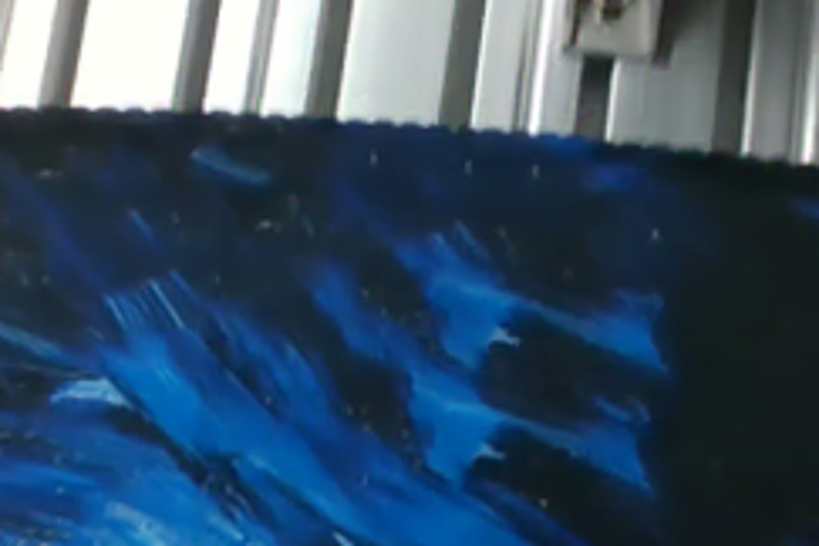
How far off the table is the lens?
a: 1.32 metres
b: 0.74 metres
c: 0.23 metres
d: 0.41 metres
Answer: d
